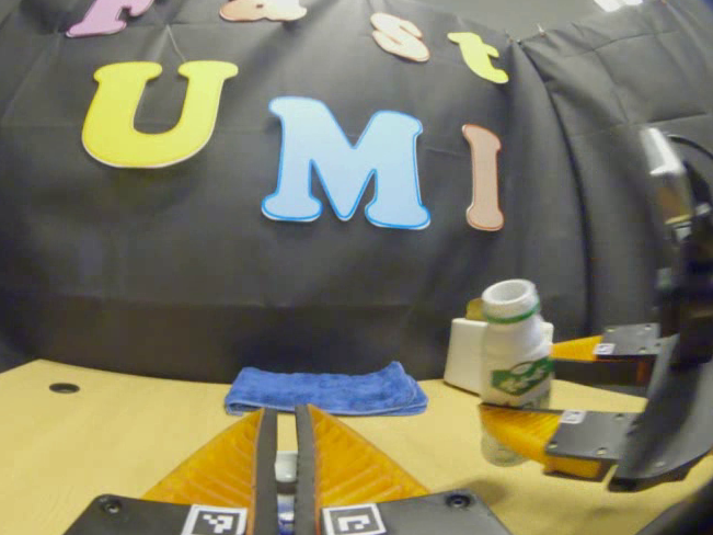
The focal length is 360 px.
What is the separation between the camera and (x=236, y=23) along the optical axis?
2.228 ft

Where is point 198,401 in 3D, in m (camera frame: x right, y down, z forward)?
(-0.258, 0.267, 0.514)

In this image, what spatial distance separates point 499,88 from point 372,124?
551mm

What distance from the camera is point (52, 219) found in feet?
1.63

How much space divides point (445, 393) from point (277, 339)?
368 mm

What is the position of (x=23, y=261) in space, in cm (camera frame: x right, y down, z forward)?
(-66.1, -0.8, 46.6)

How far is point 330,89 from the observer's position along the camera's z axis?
73.6 centimetres

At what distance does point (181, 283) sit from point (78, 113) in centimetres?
51.4

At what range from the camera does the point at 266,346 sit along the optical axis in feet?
2.13

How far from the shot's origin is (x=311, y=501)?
60mm

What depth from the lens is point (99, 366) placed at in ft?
1.79

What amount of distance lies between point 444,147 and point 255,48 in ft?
1.81

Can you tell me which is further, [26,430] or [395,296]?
[395,296]

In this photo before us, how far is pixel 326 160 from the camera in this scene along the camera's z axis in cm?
70.9

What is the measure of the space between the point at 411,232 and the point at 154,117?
0.63 metres

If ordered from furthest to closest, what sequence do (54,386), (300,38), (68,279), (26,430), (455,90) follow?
(455,90), (300,38), (68,279), (54,386), (26,430)

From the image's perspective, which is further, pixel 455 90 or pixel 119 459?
pixel 455 90

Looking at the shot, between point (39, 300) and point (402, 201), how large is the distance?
0.82 meters

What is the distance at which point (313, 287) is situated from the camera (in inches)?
26.68

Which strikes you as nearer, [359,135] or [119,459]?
[119,459]

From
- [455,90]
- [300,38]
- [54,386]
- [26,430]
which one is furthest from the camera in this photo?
[455,90]

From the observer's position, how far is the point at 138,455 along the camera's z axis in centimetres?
29.4

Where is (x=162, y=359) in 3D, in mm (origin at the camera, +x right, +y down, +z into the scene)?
(-370, 211, 586)
